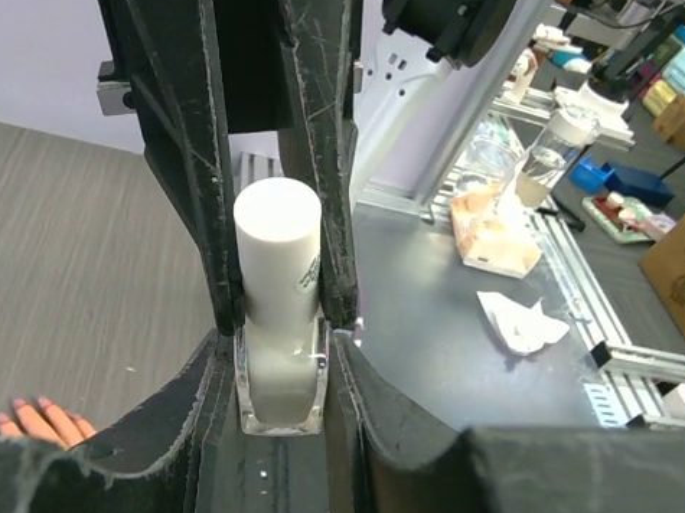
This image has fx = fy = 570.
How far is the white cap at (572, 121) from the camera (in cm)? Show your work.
Actual size ~ 7.1 cm
Edge pixels: (557, 111), (596, 137)
Size in pixels = sqrt((596 - 557)**2 + (137 - 111)**2) = 47 px
Depth = focal length * actual size / size in pixels = 570 * 7.1 / 47 = 86.1 cm
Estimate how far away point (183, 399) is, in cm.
9.4
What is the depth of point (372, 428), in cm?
8.0
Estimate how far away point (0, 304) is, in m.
0.556
